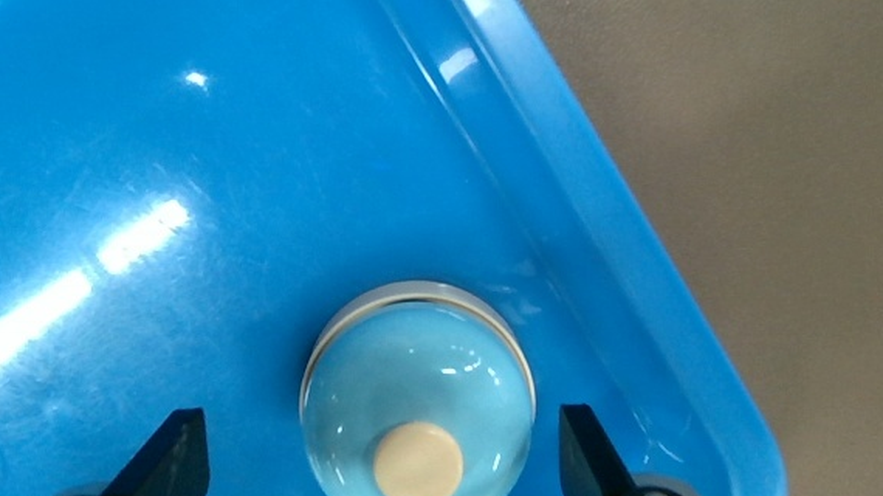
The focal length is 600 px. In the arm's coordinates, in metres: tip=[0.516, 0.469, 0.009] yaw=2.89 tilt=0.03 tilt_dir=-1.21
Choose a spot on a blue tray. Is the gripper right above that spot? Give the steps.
Blue tray: pixel (240, 81)
Spot straight below the gripper: (382, 417)
Offset right in the image ≈ -0.037 m
Offset up in the image ≈ 0.093 m
Image right, in the arm's axes = (cos(yaw), sin(yaw)) = (cos(2.89), sin(2.89)) = (-0.969, 0.249)
Image up, in the arm's axes = (-sin(yaw), cos(yaw)) = (-0.249, -0.969)
Move = offset right × image right + offset up × image up = -0.037 × (-0.969, 0.249) + 0.093 × (-0.249, -0.969) = (0.013, -0.099) m
Target = tip + move = (0.516, 0.469) + (0.013, -0.099) = (0.529, 0.370) m
Length of the move = √(0.013² + (-0.099)²) = 0.100 m
Lined up (within 0.02 m)? 0.100 ≥ 0.02, so no
